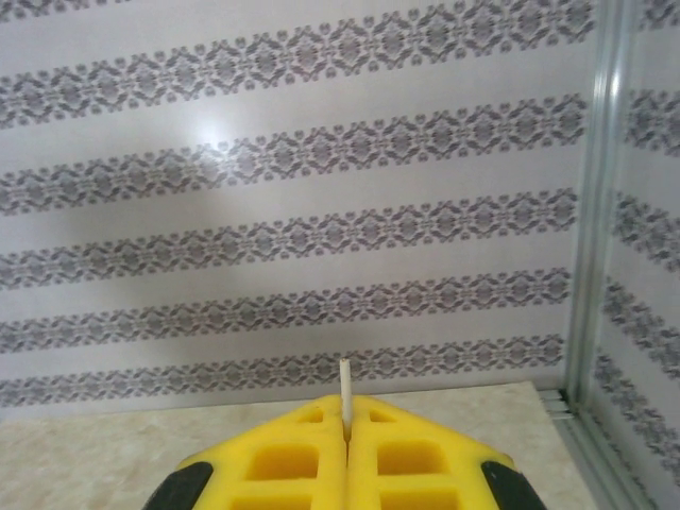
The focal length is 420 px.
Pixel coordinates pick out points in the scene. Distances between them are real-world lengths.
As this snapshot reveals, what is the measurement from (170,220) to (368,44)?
41.1 cm

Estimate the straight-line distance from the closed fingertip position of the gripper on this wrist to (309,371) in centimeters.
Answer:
73.0

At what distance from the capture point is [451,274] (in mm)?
701

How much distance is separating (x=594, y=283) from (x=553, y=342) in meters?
0.144

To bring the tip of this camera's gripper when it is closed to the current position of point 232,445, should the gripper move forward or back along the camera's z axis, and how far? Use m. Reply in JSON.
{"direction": "back", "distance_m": 0.024}

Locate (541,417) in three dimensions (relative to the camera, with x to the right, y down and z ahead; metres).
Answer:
(0.341, 0.267, 0.703)

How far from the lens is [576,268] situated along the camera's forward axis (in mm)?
675

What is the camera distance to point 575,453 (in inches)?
25.60

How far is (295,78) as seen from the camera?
589 millimetres

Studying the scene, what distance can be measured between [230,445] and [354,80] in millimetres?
590

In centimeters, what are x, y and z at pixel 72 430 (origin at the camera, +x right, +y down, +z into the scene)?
(-53.8, 34.5, 83.2)

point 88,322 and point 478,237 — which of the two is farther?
point 88,322

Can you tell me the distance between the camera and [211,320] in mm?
764

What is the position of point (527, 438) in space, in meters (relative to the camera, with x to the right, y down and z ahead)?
(0.303, 0.289, 0.670)

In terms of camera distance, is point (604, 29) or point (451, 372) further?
point (451, 372)

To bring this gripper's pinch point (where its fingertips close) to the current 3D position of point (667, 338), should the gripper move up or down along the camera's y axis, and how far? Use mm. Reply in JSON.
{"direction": "down", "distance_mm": 61}

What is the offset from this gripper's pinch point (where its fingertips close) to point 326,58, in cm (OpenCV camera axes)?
(-1.9, -31.3, 48.3)

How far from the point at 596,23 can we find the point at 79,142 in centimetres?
75.5

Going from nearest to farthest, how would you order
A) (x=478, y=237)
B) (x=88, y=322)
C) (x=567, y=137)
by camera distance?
(x=567, y=137) → (x=478, y=237) → (x=88, y=322)

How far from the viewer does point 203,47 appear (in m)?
0.579

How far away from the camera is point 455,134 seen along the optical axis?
607mm

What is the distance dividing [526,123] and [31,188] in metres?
0.779

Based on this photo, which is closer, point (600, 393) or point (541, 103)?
point (541, 103)

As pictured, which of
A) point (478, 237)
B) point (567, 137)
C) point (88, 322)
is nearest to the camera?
point (567, 137)

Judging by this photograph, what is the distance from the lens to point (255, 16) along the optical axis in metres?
0.560

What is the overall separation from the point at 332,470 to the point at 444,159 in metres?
0.610

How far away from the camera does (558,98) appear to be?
57.6cm
